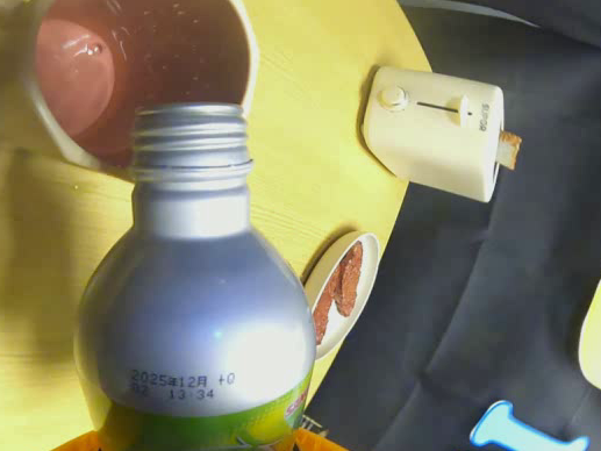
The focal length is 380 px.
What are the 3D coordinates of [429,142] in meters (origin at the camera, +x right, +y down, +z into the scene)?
(0.149, -0.109, 0.407)

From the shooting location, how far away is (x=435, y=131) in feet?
1.318

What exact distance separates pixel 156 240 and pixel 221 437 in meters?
0.056

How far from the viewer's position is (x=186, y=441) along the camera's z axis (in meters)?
0.073

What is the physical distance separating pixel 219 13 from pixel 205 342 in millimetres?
131

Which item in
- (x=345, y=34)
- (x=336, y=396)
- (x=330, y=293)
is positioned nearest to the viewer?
(x=345, y=34)

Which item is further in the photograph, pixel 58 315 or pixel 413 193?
pixel 413 193

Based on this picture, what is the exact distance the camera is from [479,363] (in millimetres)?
625

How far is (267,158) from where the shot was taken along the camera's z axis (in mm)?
350

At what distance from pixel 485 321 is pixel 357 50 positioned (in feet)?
1.839

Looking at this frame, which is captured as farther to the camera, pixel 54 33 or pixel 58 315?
pixel 58 315

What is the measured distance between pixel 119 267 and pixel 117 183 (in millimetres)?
178

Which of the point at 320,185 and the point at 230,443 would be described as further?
the point at 320,185

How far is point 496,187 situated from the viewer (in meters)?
0.704

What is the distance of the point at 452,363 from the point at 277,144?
0.570 meters

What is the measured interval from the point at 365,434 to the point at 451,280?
0.388 meters

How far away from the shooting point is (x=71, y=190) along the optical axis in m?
0.206

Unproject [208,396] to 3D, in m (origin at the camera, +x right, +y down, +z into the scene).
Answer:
(-0.018, 0.041, 0.071)

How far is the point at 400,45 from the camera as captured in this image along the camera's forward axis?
542 millimetres

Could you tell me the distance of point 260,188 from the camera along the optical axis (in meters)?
0.352

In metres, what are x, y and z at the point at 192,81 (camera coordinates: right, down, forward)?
(-0.042, -0.072, 0.149)

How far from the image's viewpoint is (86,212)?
217 mm

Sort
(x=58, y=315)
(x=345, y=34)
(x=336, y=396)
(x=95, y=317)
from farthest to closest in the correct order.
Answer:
(x=336, y=396), (x=345, y=34), (x=58, y=315), (x=95, y=317)
